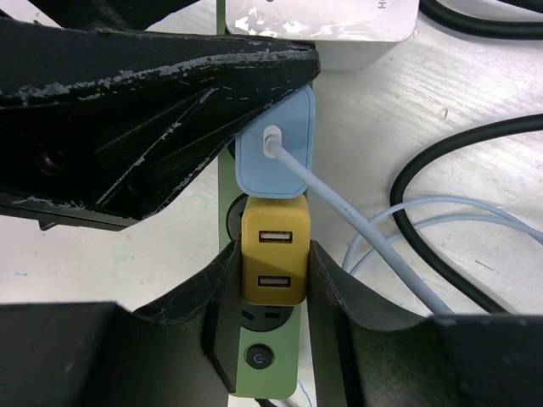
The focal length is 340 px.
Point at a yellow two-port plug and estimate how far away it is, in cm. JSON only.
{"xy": [273, 255], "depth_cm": 12.8}
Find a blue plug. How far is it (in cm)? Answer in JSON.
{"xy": [276, 153], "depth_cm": 11.6}
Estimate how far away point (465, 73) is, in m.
0.16
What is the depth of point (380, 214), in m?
0.18
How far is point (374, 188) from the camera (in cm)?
18.3
